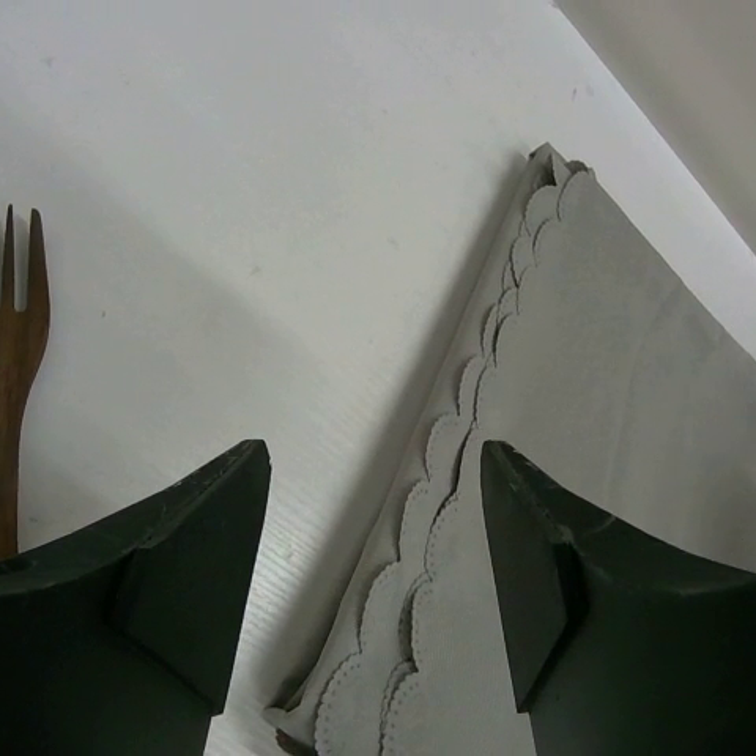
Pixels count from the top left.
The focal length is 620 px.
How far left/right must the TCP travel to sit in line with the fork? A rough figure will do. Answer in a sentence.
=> The arm's lateral step to align the jaws with the fork is 12cm left.
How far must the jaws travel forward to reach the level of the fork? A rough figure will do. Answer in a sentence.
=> In the gripper's forward direction, the gap from the tips to the fork measures 5cm.
